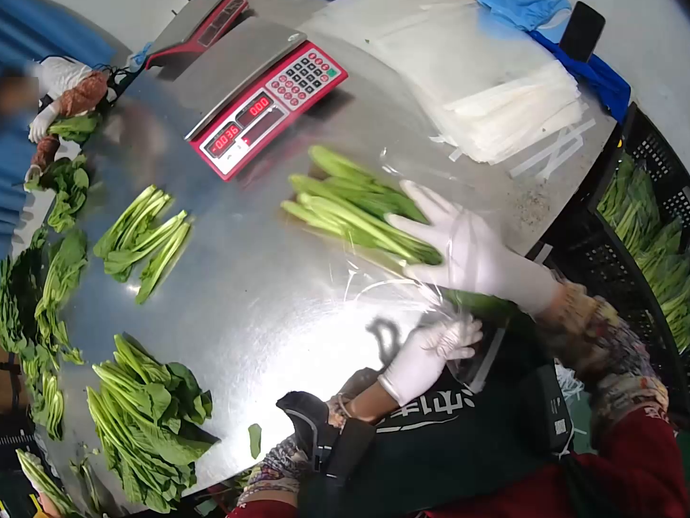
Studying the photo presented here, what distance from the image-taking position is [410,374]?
286mm

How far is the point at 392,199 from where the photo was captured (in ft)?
1.122

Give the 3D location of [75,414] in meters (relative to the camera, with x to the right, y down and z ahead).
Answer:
(-0.952, 0.560, 0.582)

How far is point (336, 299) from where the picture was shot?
41.4cm

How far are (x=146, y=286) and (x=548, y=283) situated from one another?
685 millimetres

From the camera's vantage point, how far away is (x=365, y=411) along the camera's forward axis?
0.289 m

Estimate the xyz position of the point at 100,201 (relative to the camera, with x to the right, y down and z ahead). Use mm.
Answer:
(-832, -209, 722)

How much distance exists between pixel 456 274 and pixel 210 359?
1.382 feet

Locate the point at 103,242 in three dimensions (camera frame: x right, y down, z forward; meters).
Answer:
(-0.574, -0.045, 0.522)

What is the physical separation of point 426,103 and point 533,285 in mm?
330

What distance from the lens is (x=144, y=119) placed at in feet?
2.748

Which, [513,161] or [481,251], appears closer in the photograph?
[481,251]

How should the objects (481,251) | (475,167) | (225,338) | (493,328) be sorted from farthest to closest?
(225,338) > (475,167) > (493,328) > (481,251)

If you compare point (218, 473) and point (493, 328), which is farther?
point (218, 473)

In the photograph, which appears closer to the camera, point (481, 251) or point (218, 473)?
point (481, 251)

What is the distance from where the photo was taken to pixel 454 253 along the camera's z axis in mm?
283

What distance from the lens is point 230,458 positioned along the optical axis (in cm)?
40.6

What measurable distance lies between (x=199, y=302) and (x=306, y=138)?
1.145 feet

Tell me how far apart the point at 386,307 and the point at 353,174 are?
0.188 metres

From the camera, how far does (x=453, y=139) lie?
40.4cm

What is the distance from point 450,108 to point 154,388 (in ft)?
2.317

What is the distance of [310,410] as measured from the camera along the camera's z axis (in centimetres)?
21.1

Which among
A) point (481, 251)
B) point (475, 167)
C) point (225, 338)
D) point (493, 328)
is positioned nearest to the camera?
point (481, 251)
